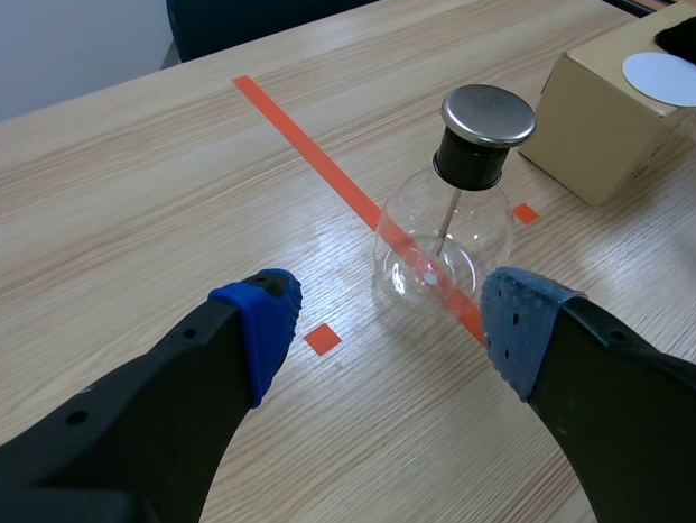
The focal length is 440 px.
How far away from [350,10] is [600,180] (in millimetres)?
405

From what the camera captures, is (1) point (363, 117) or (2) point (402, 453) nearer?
(2) point (402, 453)

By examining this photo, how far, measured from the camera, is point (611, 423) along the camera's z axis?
3.39 inches

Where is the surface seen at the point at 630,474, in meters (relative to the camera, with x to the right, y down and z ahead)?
(0.054, 0.041, 0.082)

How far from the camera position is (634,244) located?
372 mm

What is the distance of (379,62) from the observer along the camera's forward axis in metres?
0.522

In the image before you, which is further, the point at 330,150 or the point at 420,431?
the point at 330,150

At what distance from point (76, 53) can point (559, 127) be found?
1.169 metres

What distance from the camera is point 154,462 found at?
77 mm

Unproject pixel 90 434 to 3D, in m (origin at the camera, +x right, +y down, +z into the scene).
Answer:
(-0.038, 0.026, 0.064)

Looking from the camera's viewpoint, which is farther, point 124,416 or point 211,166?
point 211,166

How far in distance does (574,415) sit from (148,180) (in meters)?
0.398

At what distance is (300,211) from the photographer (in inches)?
15.10

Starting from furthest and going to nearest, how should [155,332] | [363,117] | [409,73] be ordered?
[409,73] > [363,117] > [155,332]

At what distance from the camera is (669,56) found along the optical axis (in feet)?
1.161

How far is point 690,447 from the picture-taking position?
0.226ft

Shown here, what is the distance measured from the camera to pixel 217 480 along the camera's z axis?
0.260 metres

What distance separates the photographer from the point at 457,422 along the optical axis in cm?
28.2

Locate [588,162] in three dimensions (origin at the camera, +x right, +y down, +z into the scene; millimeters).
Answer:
(209, -86, 378)

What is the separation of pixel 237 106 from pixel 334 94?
0.105m

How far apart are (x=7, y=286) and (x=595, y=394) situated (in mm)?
396

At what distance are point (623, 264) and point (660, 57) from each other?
0.556ft

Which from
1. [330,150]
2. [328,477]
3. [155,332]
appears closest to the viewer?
[328,477]
